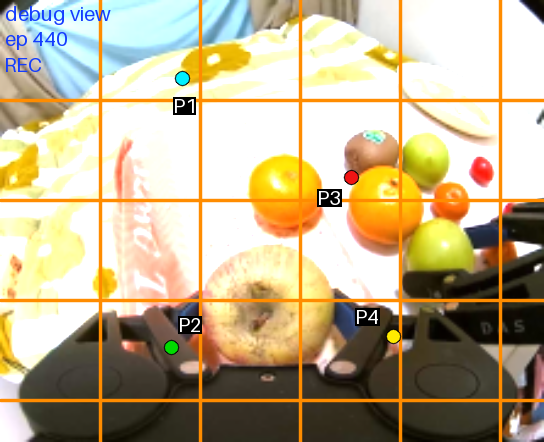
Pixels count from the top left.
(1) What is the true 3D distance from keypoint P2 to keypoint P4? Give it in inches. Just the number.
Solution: 3.3
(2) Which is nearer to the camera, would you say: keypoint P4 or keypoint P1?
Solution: keypoint P4
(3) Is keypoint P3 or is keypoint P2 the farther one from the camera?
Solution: keypoint P3
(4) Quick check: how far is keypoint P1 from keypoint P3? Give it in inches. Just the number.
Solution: 31.9
